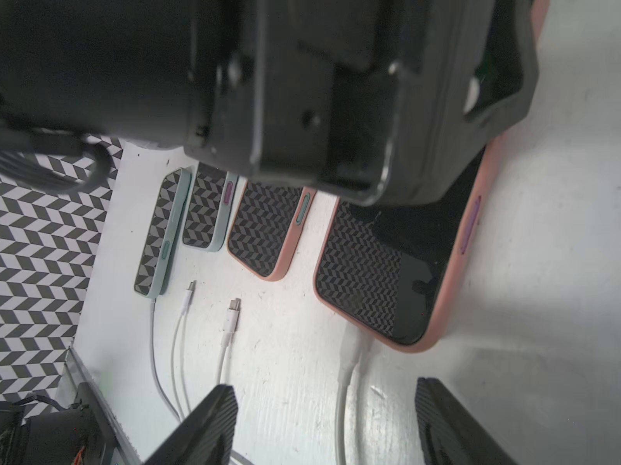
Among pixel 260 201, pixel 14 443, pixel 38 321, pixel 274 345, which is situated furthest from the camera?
pixel 38 321

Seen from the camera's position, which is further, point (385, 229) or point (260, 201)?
point (260, 201)

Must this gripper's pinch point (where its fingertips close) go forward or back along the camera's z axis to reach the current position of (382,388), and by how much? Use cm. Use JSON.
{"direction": "forward", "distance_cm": 2.7}

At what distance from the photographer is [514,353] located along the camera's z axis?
0.096 meters

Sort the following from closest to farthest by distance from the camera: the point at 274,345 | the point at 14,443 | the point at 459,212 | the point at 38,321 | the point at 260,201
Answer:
1. the point at 459,212
2. the point at 274,345
3. the point at 260,201
4. the point at 14,443
5. the point at 38,321

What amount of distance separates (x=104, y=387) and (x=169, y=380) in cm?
17.5

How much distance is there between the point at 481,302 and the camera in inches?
4.11

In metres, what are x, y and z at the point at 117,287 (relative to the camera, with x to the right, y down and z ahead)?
(-0.291, 0.078, 0.374)

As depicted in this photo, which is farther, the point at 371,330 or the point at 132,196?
the point at 132,196

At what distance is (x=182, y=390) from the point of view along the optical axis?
0.217 m

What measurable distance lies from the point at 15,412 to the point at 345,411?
38.2 centimetres

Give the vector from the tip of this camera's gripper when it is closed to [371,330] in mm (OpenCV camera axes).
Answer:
(27, -12, 25)

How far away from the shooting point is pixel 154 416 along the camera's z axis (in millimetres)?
234

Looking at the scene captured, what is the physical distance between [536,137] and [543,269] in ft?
0.156

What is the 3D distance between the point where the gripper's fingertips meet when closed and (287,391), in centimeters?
6.8

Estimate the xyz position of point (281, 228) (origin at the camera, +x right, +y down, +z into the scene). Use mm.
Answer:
(-19, -2, 172)

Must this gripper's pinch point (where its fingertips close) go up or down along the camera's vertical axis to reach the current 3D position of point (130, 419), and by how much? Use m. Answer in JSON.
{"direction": "down", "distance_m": 0.132}

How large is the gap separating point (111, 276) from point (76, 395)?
167 millimetres

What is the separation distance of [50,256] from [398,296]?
2.240 feet

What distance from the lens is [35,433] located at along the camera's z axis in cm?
26.6

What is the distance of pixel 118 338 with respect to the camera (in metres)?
0.331

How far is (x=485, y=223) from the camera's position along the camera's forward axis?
109 mm

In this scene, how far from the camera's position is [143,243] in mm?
347

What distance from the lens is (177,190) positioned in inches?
11.39

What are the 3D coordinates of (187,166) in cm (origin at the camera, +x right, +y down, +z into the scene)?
(-14.6, -7.3, 30.3)

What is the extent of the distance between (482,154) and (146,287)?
0.314m

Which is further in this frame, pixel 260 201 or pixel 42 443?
pixel 42 443
